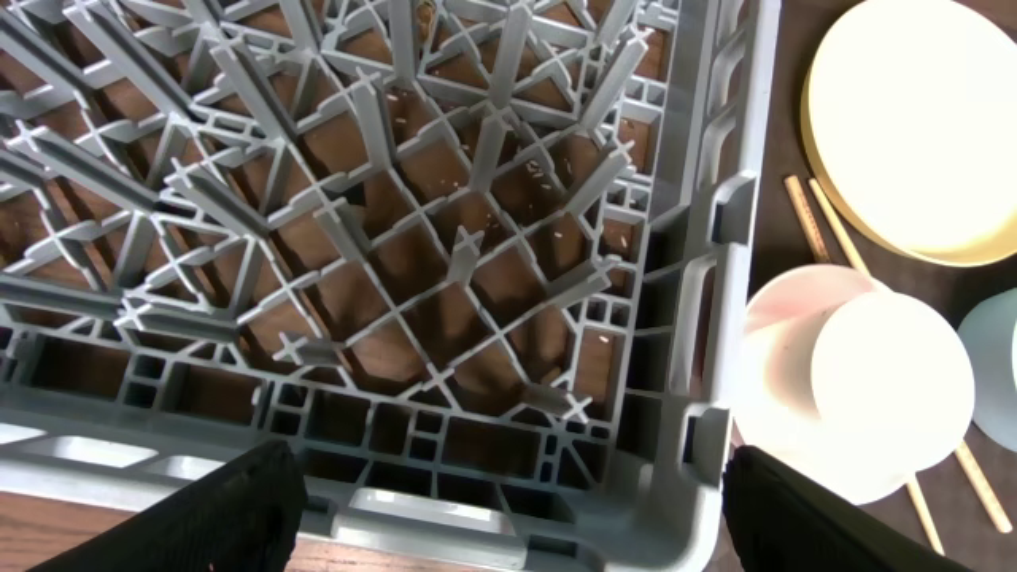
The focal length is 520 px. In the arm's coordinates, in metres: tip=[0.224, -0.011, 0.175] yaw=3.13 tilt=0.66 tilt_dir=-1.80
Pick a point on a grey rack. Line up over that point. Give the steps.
Grey rack: at (556, 477)
Going straight down, the gripper lands at: (453, 412)
Gap right in the picture ≈ 0.054 m
Gap up in the picture ≈ -0.032 m
Picture right, in the arm's axes = (cos(yaw), sin(yaw)) = (cos(3.13), sin(3.13)) = (-1.000, 0.012)
Picture up, in the arm's axes = (-sin(yaw), cos(yaw)) = (-0.012, -1.000)
Move = gap right × picture right + gap up × picture up = 0.054 × (-1.000, 0.012) + (-0.032) × (-0.012, -1.000) = (-0.054, 0.033) m
Target = tip + move = (0.224, -0.011) + (-0.054, 0.033) = (0.170, 0.022) m
Distance to move = √((-0.054)² + 0.033²) = 0.063 m
Already lined up (within 0.02 m)? 0.063 ≥ 0.02, so no
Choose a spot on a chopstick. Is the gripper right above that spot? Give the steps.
Chopstick: at (976, 477)
Going straight down, the gripper lands at: (453, 412)
Gap right in the picture ≈ 0.318 m
Gap up in the picture ≈ -0.040 m
Picture right, in the arm's axes = (cos(yaw), sin(yaw)) = (cos(3.13), sin(3.13)) = (-1.000, 0.012)
Picture up, in the arm's axes = (-sin(yaw), cos(yaw)) = (-0.012, -1.000)
Move = gap right × picture right + gap up × picture up = 0.318 × (-1.000, 0.012) + (-0.040) × (-0.012, -1.000) = (-0.318, 0.044) m
Target = tip + move = (0.224, -0.011) + (-0.318, 0.044) = (-0.094, 0.033) m
Distance to move = √((-0.318)² + 0.044²) = 0.321 m
Lined up (within 0.02 m)? 0.321 ≥ 0.02, so no
